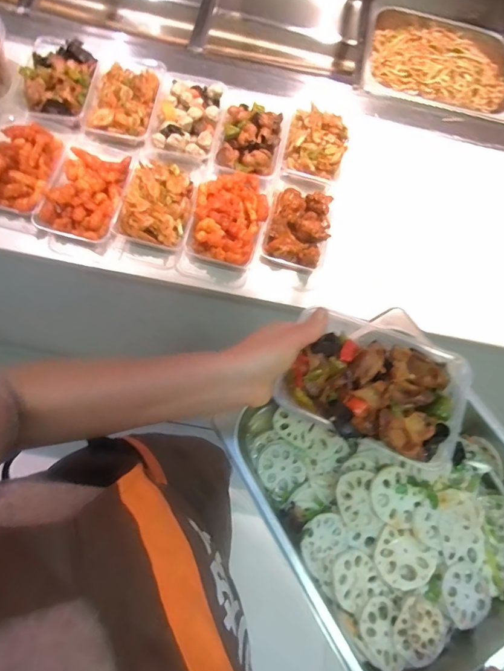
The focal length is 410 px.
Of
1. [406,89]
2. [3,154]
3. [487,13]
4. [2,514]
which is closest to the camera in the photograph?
[2,514]

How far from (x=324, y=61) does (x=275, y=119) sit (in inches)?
28.59

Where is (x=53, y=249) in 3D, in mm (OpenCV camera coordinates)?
(-311, -135, 632)

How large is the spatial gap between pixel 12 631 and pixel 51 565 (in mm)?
30

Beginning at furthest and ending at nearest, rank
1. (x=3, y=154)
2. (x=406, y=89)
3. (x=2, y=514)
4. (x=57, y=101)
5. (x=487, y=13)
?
(x=487, y=13), (x=406, y=89), (x=57, y=101), (x=3, y=154), (x=2, y=514)

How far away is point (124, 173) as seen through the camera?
0.635 metres

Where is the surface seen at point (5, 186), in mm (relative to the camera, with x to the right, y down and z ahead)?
(-373, -225, 612)

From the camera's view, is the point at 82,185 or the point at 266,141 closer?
the point at 82,185

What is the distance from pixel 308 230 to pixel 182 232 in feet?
0.648

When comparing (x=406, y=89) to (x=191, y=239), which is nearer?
(x=191, y=239)

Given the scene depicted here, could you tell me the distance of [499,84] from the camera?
91.4cm

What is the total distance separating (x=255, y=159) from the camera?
0.674 meters

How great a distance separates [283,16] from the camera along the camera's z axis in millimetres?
1291

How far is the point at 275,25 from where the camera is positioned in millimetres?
1180

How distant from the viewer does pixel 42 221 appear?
0.603 metres

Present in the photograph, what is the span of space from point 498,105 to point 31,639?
3.906 feet

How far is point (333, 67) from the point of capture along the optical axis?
1.180 meters

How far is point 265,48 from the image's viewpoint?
1.136 m

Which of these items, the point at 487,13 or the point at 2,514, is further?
the point at 487,13

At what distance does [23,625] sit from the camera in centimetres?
17.1

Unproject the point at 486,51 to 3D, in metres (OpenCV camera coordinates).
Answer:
(0.569, -0.689, 0.984)

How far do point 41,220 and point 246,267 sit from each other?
31.5 cm

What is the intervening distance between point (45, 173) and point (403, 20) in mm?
976
